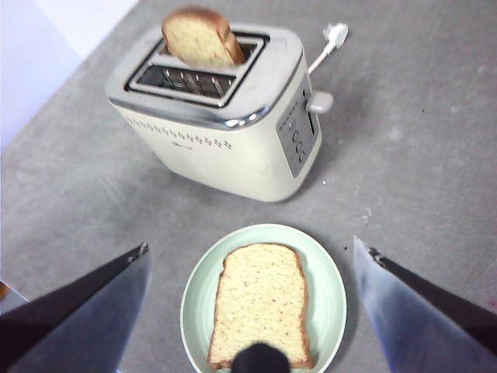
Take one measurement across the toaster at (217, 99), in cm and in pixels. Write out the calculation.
Real size ≈ 28.9 cm
Opposite edges: (113, 72), (320, 127)
Size in pixels = √((320 - 113)² + (127 - 72)²) = 214 px
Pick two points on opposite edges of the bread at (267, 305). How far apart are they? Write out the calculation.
Real size ≈ 10.9 cm
Opposite edges: (215, 306), (306, 305)
Size in pixels = √((306 - 215)² + (306 - 305)²) = 91 px
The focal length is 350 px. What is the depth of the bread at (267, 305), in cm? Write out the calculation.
Depth = focal length × real size / size in pixels = 350 × 10.9 / 91 = 41.9 cm
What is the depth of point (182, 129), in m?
0.405
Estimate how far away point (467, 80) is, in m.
0.521
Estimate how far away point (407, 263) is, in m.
0.411
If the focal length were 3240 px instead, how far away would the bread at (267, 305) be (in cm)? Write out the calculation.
Depth = focal length × real size / size in pixels = 3240 × 10.9 / 91 = 388.1 cm
